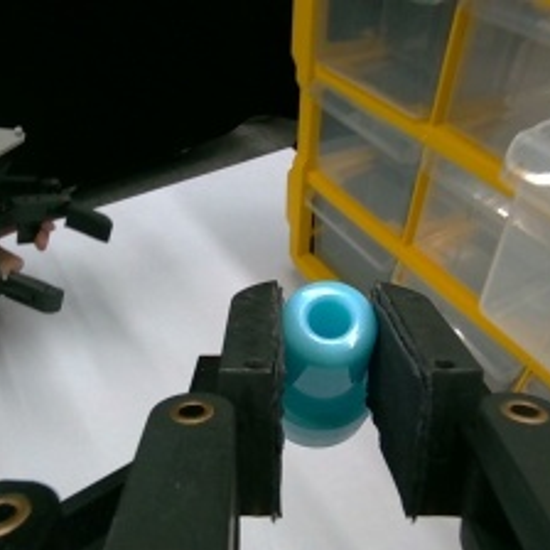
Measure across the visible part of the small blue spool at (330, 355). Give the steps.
Actual span ≈ 3.1 cm
Opposite edges: (330, 281), (330, 438)
Apparent span = 438 − 281 = 157 px
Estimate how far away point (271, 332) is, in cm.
8.6
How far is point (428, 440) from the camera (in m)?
0.076
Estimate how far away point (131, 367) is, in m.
0.459
